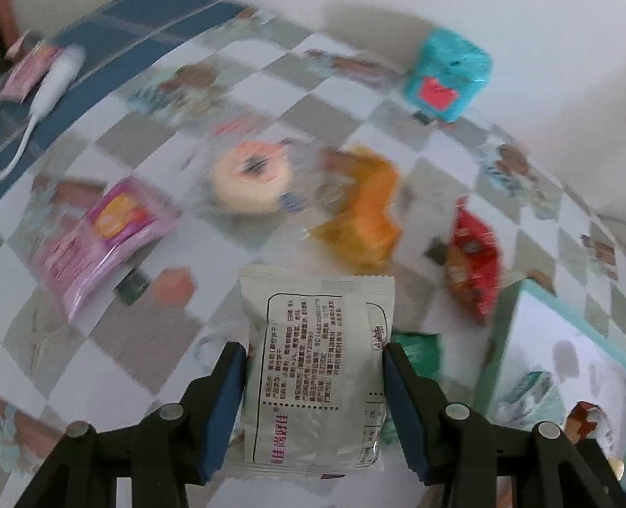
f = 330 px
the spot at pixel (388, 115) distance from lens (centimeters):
33
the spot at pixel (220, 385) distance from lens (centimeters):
9
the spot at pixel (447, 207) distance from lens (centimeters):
29
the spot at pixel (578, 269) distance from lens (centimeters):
30
